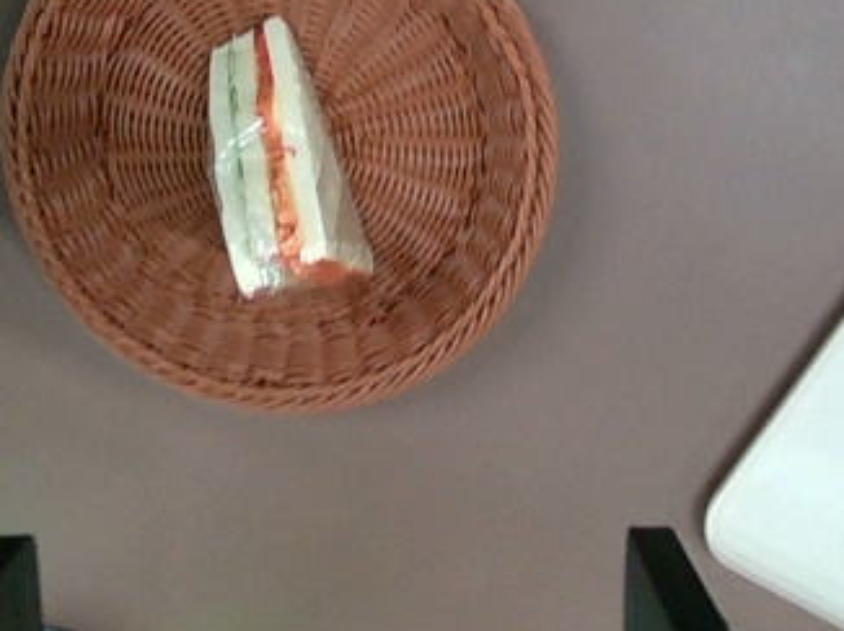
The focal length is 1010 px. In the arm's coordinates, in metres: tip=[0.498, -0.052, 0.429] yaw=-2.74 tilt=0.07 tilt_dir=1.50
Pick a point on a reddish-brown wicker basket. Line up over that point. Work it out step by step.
Reddish-brown wicker basket: pixel (423, 58)
Spot straight below the gripper: (457, 142)
Error right in the picture: about -0.018 m
Error up in the picture: about 0.048 m
Picture right, in the arm's axes = (cos(yaw), sin(yaw)) = (cos(-2.74), sin(-2.74)) = (-0.920, -0.391)
Picture up, in the arm's axes = (-sin(yaw), cos(yaw)) = (0.391, -0.920)
Move = error right * picture right + error up * picture up = -0.018 * (-0.920, -0.391) + 0.048 * (0.391, -0.920) = (0.035, -0.037) m
New position = tip + move = (0.498, -0.052) + (0.035, -0.037) = (0.533, -0.089) m
Length of the move = sqrt(0.035^2 + (-0.037)^2) = 0.051 m
Lined up to begin with (within 0.02 m)? 0.051 >= 0.02, so no
